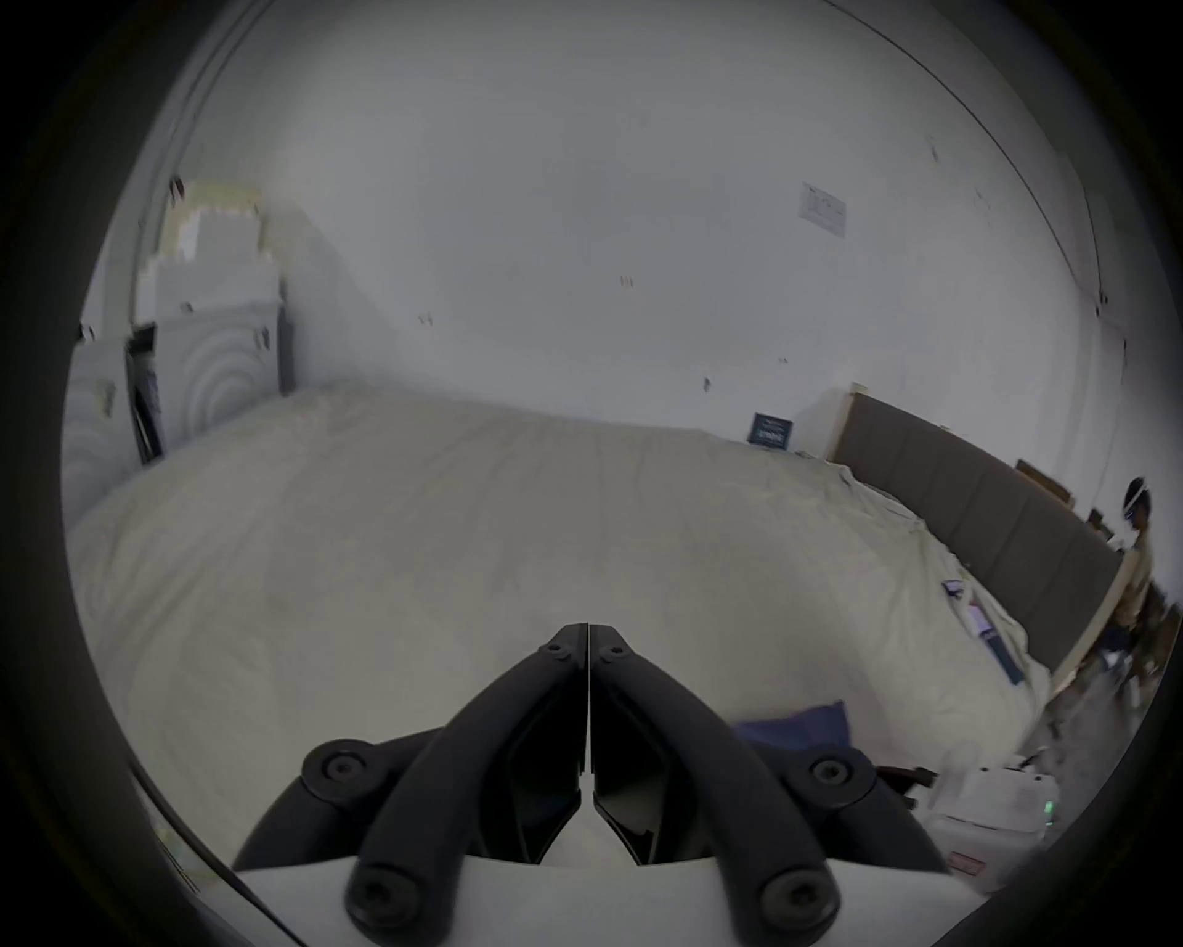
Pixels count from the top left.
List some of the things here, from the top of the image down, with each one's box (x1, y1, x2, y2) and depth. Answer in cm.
1. white wall switch plate: [799, 183, 846, 237]; 84.0 cm
2. dark blue box: [747, 413, 792, 451]; 121.0 cm
3. blue cloth: [733, 701, 851, 750]; 25.4 cm

